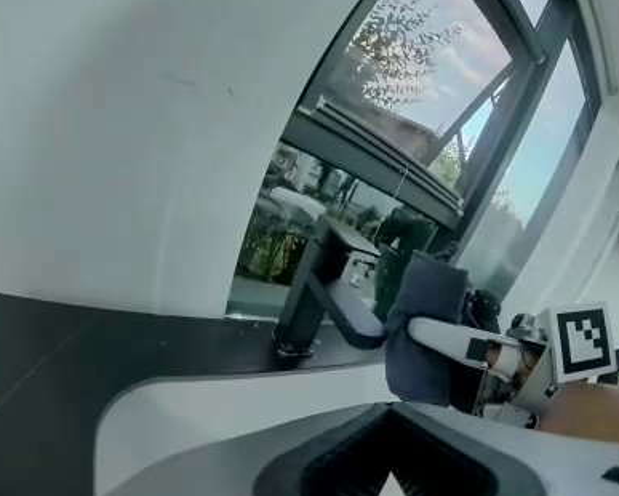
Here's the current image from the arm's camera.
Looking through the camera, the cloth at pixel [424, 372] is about 0.187 m away.
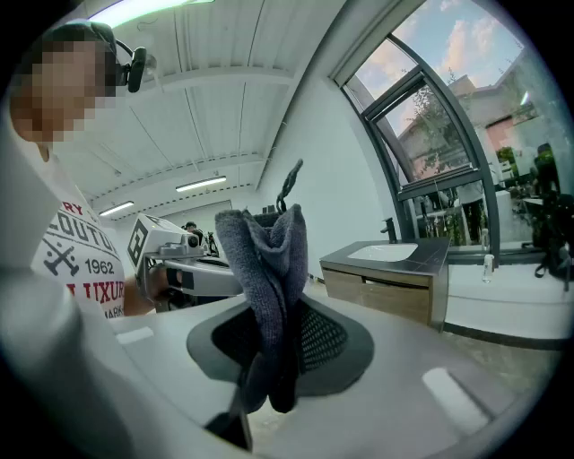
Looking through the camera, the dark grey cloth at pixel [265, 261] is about 0.084 m away.
